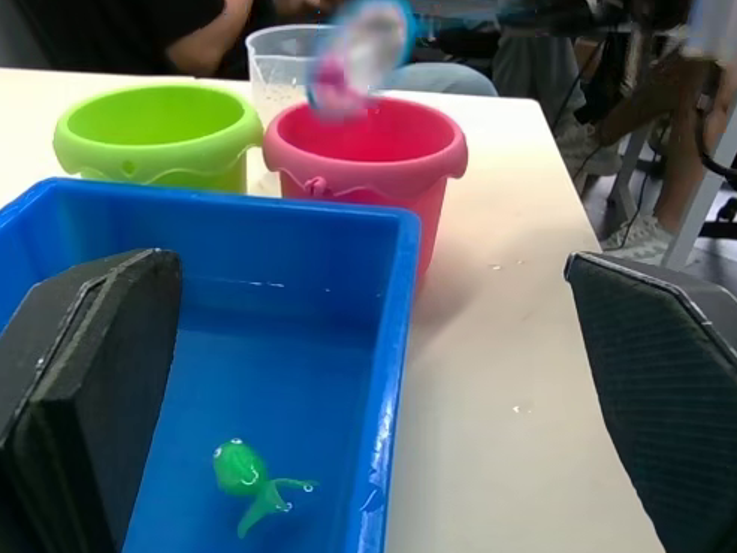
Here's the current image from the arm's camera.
Q1. Give the 3D distance separating pixel x=526, y=209 and pixel x=259, y=429. I need it in mm.
A1. I'd say 289 mm.

Q2. Check which of pixel x=526, y=209 and pixel x=325, y=118 is farther from the camera.
A2. It's pixel x=526, y=209.

Q3. What is the distance between the camera and pixel x=280, y=431, in mm?
A3. It's about 243 mm away.

Q4. From where this photo was taken, how far away is pixel x=591, y=329, in mm?
A4. Its depth is about 94 mm.

Q5. Estimate the real-world distance between pixel x=591, y=329 and pixel x=325, y=118. I need it in mm.
A5. 305 mm or so.

